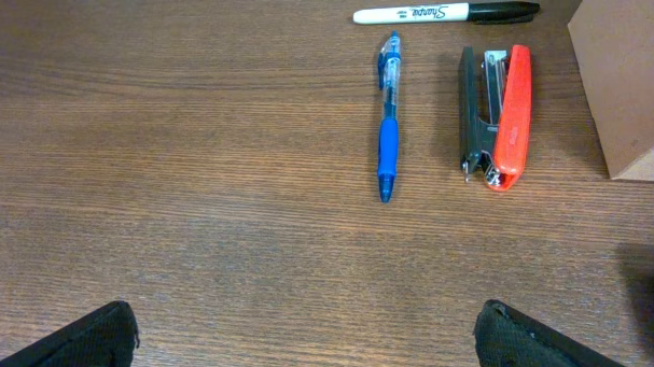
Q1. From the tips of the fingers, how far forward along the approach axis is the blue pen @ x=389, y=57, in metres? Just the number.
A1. 0.199

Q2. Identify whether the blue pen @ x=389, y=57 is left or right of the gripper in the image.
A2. right

